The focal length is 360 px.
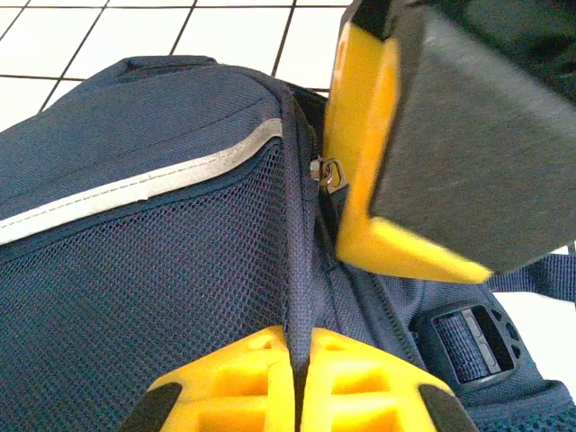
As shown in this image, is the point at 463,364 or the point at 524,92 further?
the point at 463,364

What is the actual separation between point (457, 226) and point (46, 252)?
15.4 centimetres

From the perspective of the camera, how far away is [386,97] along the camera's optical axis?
7.0 centimetres

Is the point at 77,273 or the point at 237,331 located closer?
the point at 237,331

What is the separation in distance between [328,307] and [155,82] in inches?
4.96

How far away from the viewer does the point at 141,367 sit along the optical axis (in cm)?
11.6

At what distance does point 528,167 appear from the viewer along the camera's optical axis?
0.216 feet

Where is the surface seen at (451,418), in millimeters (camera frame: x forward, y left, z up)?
(55, -26, -31)

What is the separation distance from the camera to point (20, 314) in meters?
0.14

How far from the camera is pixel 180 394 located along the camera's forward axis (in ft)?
0.20

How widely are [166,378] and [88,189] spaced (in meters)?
0.10

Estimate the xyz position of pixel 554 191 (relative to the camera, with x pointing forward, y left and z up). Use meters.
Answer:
(0.068, -0.052, 0.005)

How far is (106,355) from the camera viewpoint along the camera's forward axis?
121mm

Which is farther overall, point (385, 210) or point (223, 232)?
point (223, 232)

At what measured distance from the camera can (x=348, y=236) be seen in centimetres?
9.4

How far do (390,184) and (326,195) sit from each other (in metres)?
0.07

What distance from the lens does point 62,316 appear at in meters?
0.13

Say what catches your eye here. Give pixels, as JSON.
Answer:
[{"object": "mesh pocket", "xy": [179, 270]}]
